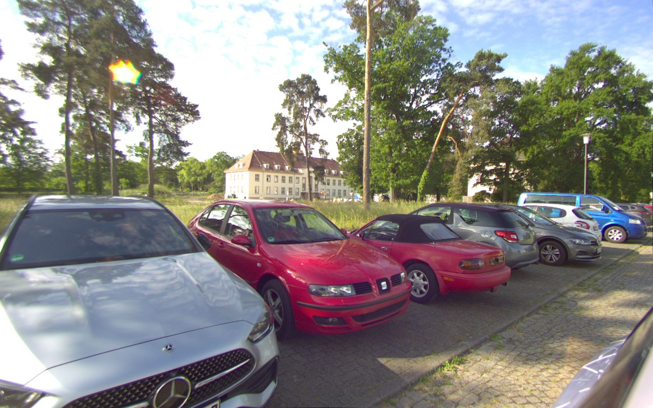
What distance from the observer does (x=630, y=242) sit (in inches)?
527

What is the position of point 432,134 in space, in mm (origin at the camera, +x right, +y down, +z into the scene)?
(15548, -8838, 47493)

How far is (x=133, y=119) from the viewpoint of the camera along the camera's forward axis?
3845 centimetres

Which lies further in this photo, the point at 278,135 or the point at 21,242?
the point at 278,135

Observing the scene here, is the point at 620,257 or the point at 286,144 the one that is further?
the point at 286,144

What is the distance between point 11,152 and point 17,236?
331 feet

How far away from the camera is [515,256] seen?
6.41 meters

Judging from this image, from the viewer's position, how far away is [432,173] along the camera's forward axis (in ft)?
151

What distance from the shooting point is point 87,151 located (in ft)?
155

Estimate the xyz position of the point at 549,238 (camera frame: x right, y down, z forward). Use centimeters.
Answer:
(589, 95, 875)

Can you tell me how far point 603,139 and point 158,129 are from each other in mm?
63357

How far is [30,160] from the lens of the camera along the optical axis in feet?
257

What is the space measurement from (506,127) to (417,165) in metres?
18.5

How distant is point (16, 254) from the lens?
8.23ft

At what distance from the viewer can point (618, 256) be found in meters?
9.71

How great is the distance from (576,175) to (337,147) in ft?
141

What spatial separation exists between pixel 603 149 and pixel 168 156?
62.1 meters

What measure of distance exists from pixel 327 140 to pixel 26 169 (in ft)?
231

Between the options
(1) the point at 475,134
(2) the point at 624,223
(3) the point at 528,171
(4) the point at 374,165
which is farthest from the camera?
(3) the point at 528,171

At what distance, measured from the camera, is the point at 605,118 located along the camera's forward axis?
179 ft

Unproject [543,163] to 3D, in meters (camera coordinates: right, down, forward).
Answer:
(32.43, -5.17, 49.39)

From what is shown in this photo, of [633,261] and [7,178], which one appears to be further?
[7,178]

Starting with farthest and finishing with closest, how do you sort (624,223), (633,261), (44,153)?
1. (44,153)
2. (624,223)
3. (633,261)
